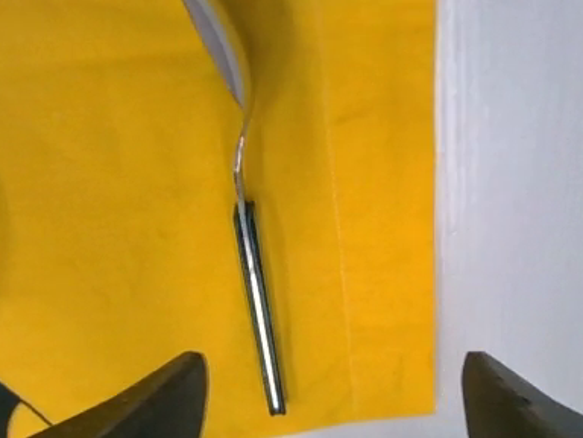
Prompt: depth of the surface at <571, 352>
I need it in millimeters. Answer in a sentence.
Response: The distance between the lens and the surface at <571, 352> is 291 mm.

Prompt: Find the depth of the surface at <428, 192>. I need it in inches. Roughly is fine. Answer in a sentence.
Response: From the lens, the surface at <428, 192> is about 10 in away.

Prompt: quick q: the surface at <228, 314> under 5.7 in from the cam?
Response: nope

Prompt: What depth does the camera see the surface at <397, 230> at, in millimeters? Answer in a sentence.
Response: From the lens, the surface at <397, 230> is about 256 mm away.

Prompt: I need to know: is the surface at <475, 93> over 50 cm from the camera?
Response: nope

